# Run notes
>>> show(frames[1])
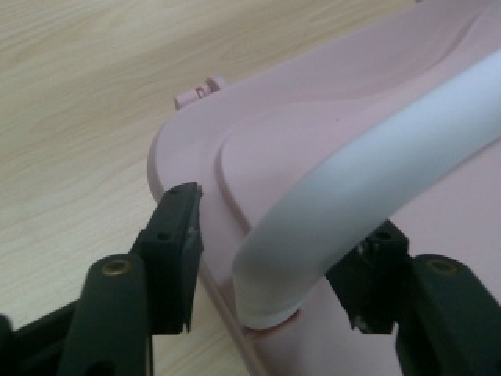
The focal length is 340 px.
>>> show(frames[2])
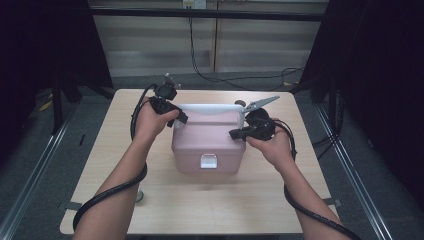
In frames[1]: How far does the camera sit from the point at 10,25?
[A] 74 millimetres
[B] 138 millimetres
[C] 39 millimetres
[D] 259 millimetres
D
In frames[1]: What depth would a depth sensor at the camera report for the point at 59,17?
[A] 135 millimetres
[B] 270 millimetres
B
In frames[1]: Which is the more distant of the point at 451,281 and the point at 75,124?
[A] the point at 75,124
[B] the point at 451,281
A
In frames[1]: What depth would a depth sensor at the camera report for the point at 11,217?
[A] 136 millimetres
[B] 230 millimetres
B
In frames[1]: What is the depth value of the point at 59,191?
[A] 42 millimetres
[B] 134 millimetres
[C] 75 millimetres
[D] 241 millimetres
D
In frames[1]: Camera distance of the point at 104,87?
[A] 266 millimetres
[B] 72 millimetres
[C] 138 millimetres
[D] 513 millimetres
A
